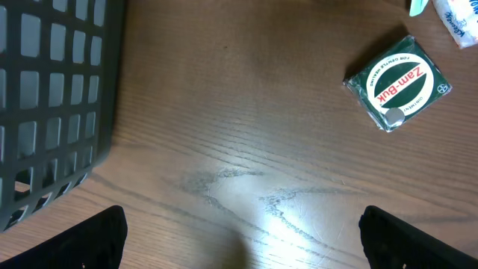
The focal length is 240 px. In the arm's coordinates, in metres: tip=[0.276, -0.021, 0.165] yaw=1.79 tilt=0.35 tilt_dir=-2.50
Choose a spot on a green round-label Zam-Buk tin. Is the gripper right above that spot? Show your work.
Green round-label Zam-Buk tin: pixel (400, 83)
Where the gripper would land: (263, 143)
Error right in the image: about 0.122 m
Error up in the image: about 0.063 m
Image right, in the arm's axes = (cos(yaw), sin(yaw)) = (cos(1.79), sin(1.79)) = (-0.217, 0.976)
Image up, in the arm's axes = (-sin(yaw), cos(yaw)) = (-0.976, -0.217)
Move = error right * image right + error up * image up = 0.122 * (-0.217, 0.976) + 0.063 * (-0.976, -0.217) = (-0.088, 0.105) m
New position = tip + move = (0.276, -0.021) + (-0.088, 0.105) = (0.188, 0.084) m
Distance to move = sqrt((-0.088)^2 + 0.105^2) = 0.137 m
Lined up (within 0.02 m)? 0.137 >= 0.02, so no
